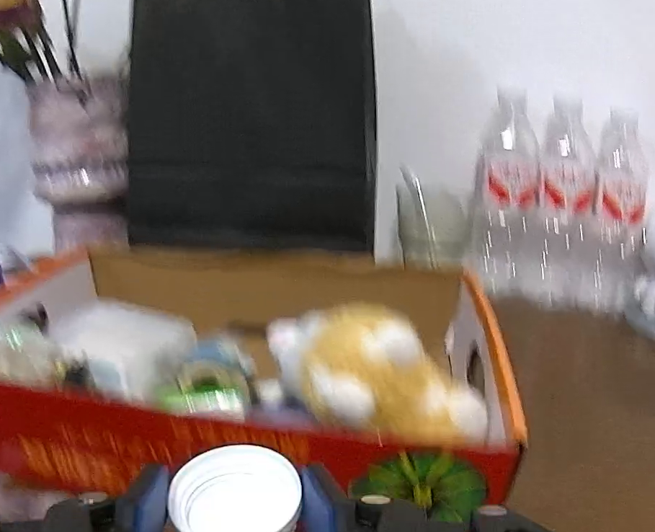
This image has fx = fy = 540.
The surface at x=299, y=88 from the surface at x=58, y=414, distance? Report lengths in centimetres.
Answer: 37.3
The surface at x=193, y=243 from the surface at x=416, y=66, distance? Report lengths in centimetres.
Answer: 31.5
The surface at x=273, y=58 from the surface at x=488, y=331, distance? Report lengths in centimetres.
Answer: 33.2
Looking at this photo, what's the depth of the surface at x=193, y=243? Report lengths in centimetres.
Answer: 55.0
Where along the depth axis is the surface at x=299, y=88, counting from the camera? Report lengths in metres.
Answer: 0.490
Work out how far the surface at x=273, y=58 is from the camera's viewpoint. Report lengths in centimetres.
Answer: 49.1
